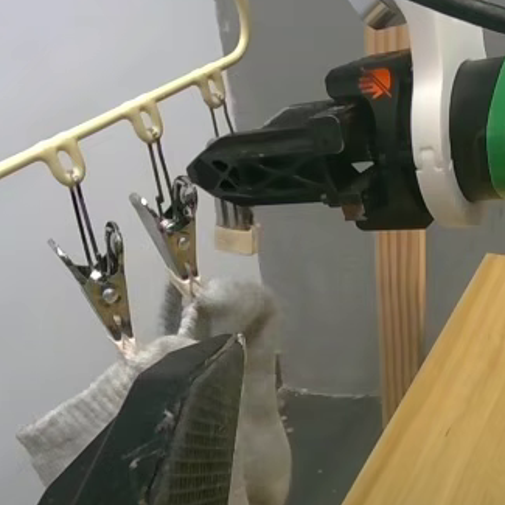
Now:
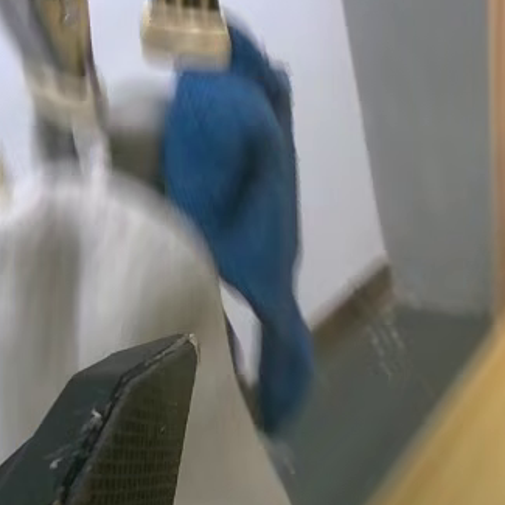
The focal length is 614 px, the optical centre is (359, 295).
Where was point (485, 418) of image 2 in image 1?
[387, 474]
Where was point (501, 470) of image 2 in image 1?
out of view
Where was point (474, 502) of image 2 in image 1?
out of view
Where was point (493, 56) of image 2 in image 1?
hidden
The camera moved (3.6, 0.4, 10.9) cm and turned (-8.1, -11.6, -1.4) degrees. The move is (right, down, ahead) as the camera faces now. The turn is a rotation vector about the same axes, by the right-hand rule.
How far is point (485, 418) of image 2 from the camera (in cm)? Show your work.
In image 1: (387, 474)
Lens distortion: small
Without the rotation = (387, 474) rotated by (8.1, 11.6, 1.4) degrees = (508, 389)
Disparity in y = 389 - 418 = -29 px
Pixels from centre = 389 - 295 = 94 px
Depth = (focal length × move down - pixels from centre × move ahead) / disparity = (614 × 0.4 - 94 × 10.9) / (-29) = (245.6 - 1024.6) / (-29) = -779 / (-29) = 26.9 cm
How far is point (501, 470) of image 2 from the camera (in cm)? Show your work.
In image 1: out of view, so can't triangulate
Depth by eye ≈ 24.8 cm
